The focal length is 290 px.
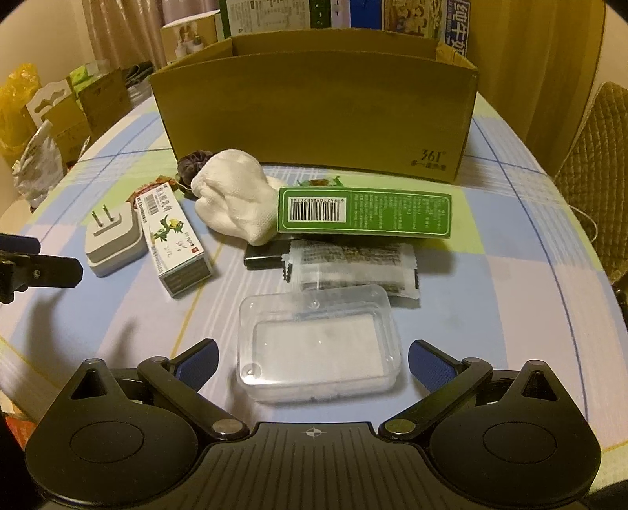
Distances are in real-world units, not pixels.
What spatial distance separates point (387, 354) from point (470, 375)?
94 mm

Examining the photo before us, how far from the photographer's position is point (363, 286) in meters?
0.179

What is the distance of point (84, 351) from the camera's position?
0.177 metres

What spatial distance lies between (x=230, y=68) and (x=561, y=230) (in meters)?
0.394

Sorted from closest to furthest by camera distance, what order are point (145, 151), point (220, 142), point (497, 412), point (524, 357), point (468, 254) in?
point (497, 412), point (524, 357), point (468, 254), point (220, 142), point (145, 151)

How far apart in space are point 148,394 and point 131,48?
209.0 centimetres

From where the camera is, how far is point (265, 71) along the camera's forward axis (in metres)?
0.232

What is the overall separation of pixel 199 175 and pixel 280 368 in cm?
17.0

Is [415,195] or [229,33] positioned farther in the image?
[229,33]

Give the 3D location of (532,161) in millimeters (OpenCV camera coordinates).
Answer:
(346, -169, 338)

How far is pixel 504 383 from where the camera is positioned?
7.3 centimetres

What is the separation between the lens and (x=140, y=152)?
1.270 ft

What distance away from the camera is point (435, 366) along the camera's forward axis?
4.05 inches

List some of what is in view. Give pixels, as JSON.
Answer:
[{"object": "clear plastic case", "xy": [320, 347]}]

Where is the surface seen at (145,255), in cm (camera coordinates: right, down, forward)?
(-15.0, -1.2, 23.5)

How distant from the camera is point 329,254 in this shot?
7.44 inches

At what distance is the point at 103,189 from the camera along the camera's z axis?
329mm
